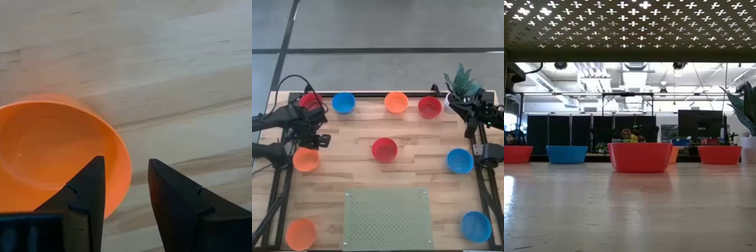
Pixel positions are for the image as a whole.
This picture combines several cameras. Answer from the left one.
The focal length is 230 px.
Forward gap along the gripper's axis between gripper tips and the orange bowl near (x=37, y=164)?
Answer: 8.0 centimeters
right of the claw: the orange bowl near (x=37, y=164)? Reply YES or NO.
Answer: NO
